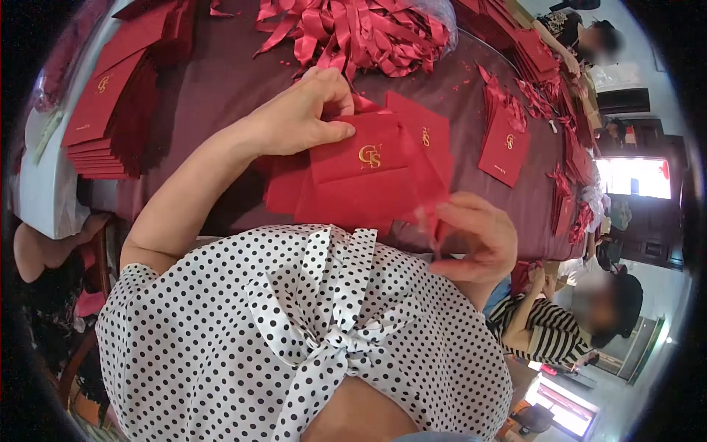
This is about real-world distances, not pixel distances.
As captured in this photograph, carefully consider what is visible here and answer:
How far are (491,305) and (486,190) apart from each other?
629 millimetres

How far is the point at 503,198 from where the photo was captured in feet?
1.358

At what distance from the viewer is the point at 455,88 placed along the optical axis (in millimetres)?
354

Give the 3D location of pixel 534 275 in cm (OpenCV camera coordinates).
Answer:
(68.0, 20.9, 62.4)

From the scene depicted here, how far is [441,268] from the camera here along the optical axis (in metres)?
0.174

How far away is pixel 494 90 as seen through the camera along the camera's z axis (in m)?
0.350

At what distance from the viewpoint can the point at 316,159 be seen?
231 millimetres

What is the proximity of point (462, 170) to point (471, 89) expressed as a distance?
0.192m

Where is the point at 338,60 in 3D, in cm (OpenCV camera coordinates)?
(-2.1, -21.9, 25.5)

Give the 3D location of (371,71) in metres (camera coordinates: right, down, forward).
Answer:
(0.029, -0.235, 0.300)

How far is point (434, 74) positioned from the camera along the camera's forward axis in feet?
1.112

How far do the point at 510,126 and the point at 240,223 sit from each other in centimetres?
50.4

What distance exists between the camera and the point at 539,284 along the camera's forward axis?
0.603 m

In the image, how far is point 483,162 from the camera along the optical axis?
14.54 inches

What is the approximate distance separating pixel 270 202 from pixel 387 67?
265 mm

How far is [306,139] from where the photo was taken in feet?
0.575
